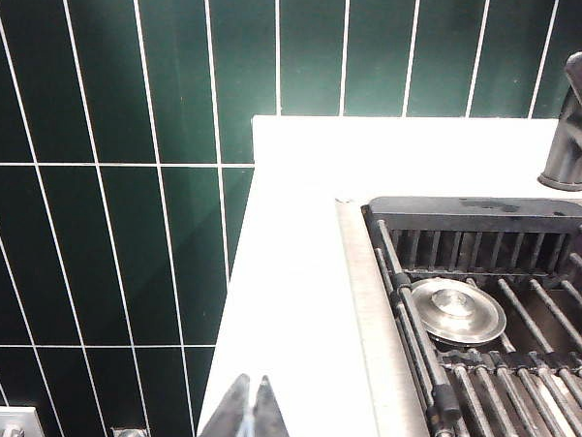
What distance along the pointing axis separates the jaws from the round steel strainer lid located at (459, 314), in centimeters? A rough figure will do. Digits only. 22
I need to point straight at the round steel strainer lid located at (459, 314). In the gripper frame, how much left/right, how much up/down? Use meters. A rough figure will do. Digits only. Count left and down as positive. (-0.14, 0.17)
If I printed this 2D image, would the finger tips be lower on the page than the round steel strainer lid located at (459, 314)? yes
